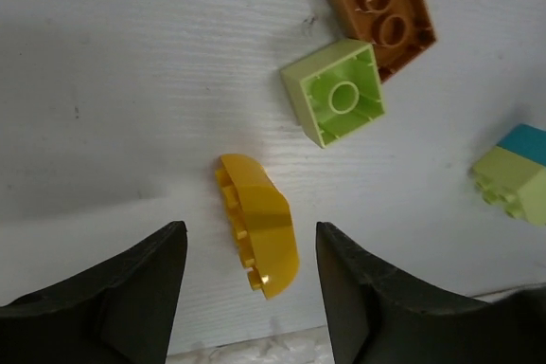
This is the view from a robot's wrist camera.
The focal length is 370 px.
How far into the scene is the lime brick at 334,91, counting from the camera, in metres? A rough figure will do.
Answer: 0.15
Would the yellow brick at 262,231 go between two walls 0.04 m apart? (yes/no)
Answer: yes
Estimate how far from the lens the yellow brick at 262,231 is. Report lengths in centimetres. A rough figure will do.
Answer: 15
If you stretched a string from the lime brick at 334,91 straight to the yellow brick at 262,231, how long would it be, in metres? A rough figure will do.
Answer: 0.06
